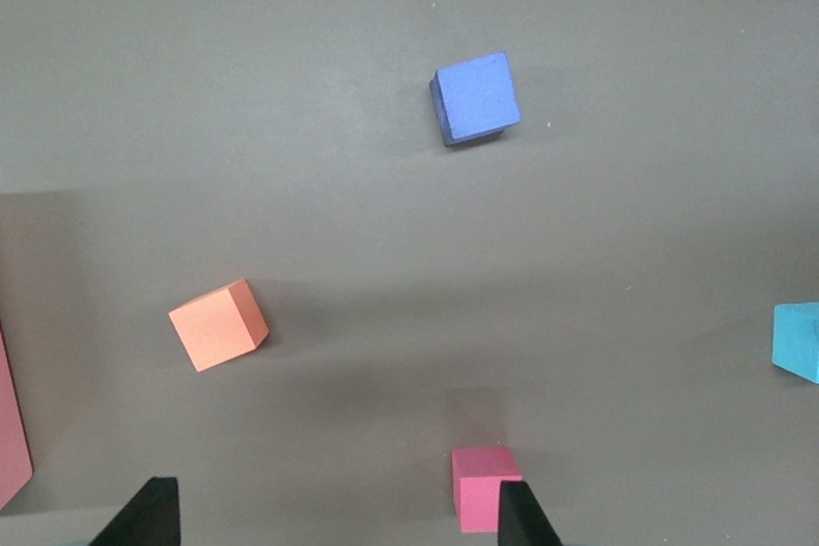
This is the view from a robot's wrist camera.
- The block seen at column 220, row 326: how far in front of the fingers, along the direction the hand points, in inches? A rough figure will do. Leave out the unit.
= 12
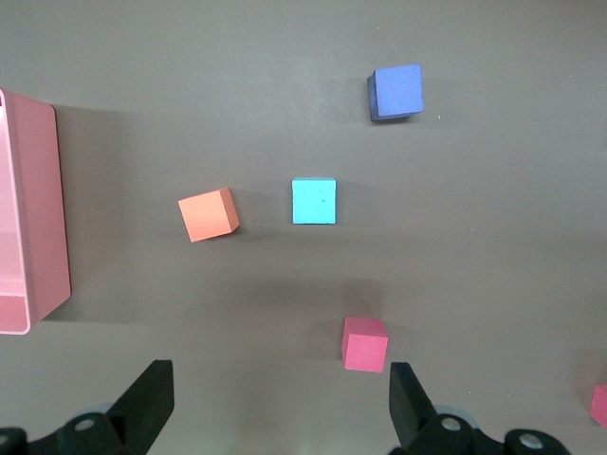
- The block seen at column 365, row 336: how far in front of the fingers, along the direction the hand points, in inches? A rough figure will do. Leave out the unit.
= 14
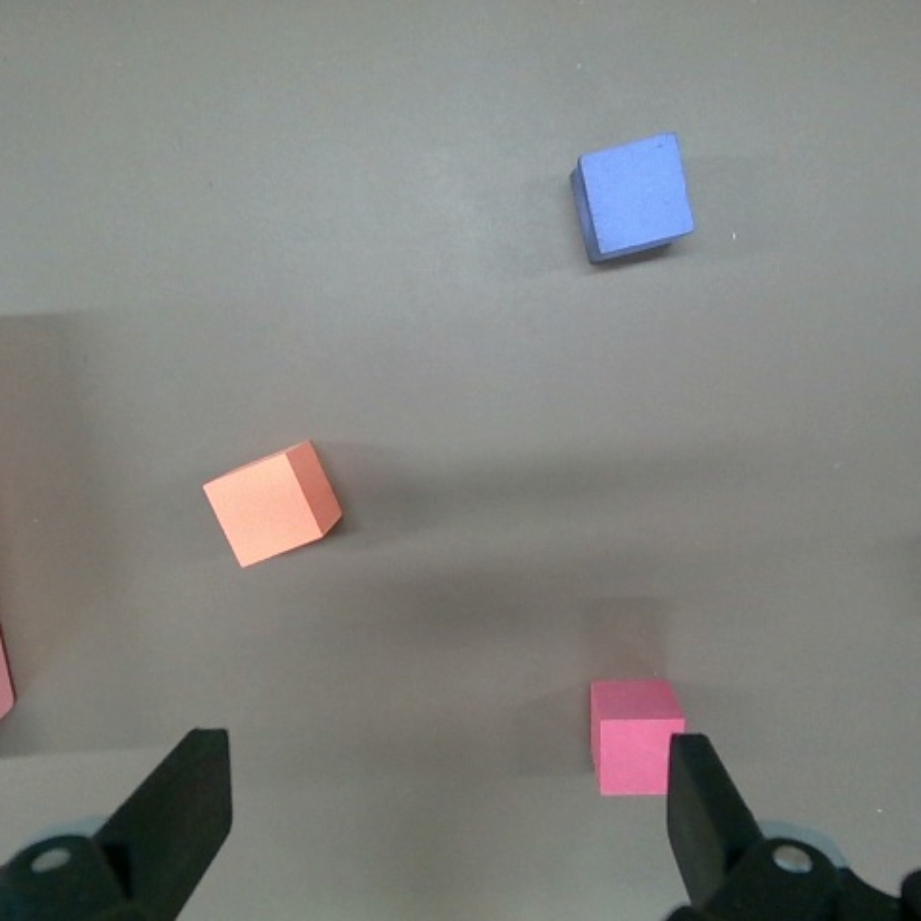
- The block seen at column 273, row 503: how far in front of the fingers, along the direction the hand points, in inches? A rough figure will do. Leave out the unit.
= 12
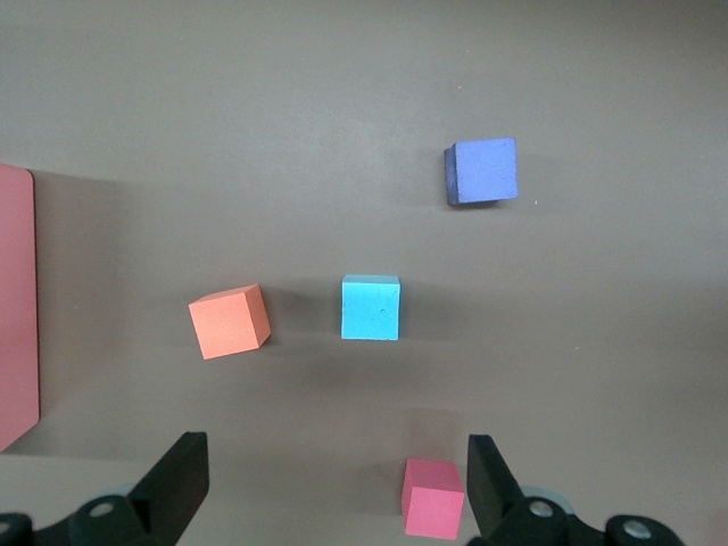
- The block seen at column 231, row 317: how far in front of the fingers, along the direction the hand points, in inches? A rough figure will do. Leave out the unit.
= 11
